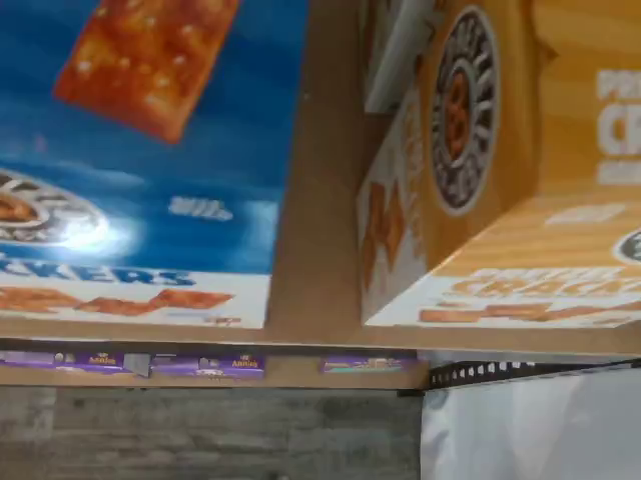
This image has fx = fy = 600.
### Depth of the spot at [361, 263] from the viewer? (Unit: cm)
32.9cm.

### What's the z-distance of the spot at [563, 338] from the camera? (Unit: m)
0.334m.

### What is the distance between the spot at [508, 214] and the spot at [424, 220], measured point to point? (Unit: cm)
6.6cm.

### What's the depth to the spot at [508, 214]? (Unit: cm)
13.6cm.

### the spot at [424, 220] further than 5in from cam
Yes.

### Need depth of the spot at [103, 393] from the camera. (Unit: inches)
39.9in.

